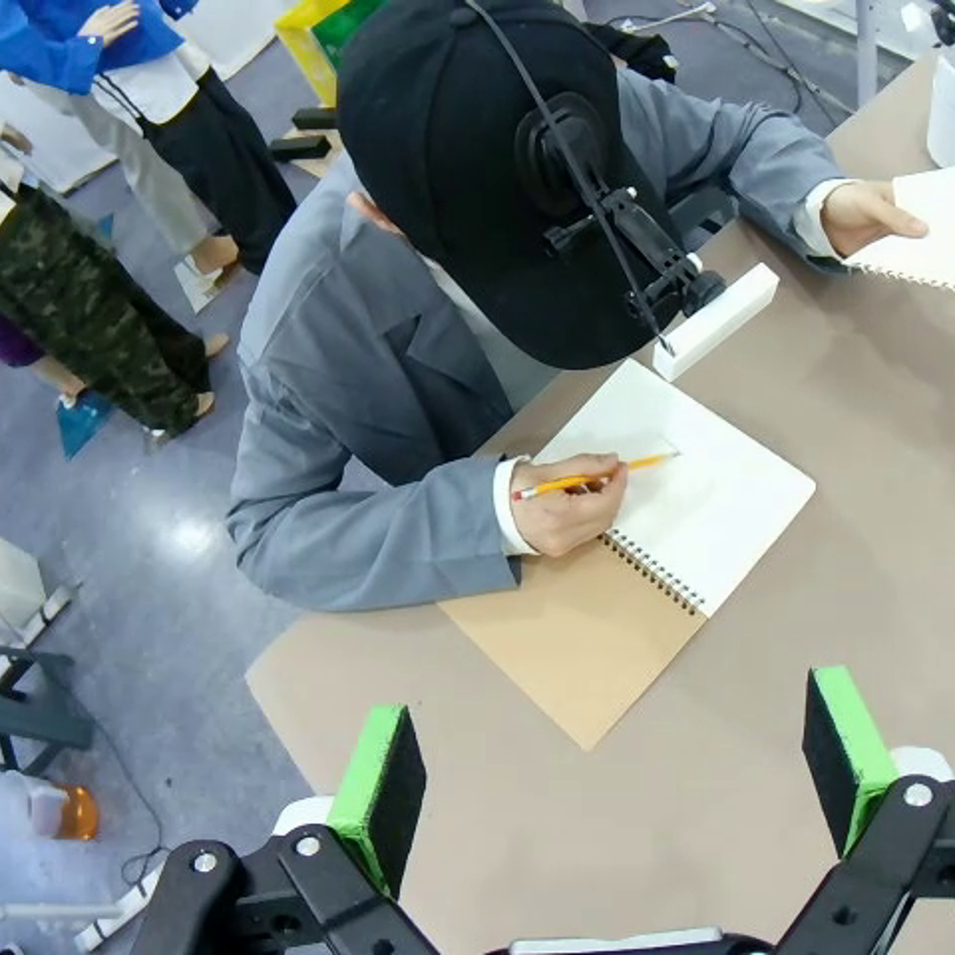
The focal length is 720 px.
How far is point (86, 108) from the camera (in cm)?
143.7
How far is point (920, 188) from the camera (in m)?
0.464
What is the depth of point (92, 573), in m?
1.884
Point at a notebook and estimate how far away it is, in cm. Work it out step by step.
Pixel: (595, 621)
Opposite edges: (503, 670), (726, 424)
Apparent span = √((726 − 503)² + (670 − 424)²) = 332 px
Actual span ≈ 27.7 cm
Depth = focal length × actual span / apparent span = 720 × 27.7 / 332 = 60.1 cm
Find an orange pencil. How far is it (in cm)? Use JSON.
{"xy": [657, 458], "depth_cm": 59.8}
